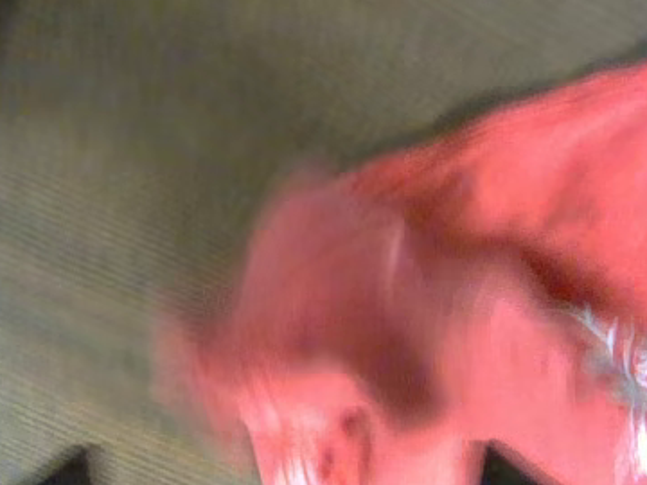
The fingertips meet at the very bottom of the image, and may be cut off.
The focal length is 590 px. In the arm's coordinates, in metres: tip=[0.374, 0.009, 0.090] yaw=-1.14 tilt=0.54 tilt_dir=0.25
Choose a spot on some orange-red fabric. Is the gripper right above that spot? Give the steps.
Orange-red fabric: pixel (563, 291)
Going straight down, the gripper lands at: (258, 396)
Error right in the image ≈ 0.102 m
Error up in the image ≈ 0.033 m
Image right, in the arm's axes = (cos(yaw), sin(yaw)) = (cos(-1.14), sin(-1.14)) = (0.418, -0.909)
Image up, in the arm's axes = (-sin(yaw), cos(yaw)) = (0.909, 0.418)
Move = error right * image right + error up * image up = 0.102 * (0.418, -0.909) + 0.033 * (0.909, 0.418) = (0.073, -0.079) m
Target = tip + move = (0.374, 0.009) + (0.073, -0.079) = (0.447, -0.070) m
Distance to move = sqrt(0.073^2 + (-0.079)^2) = 0.108 m
Lined up (within 0.02 m)? 0.108 >= 0.02, so no
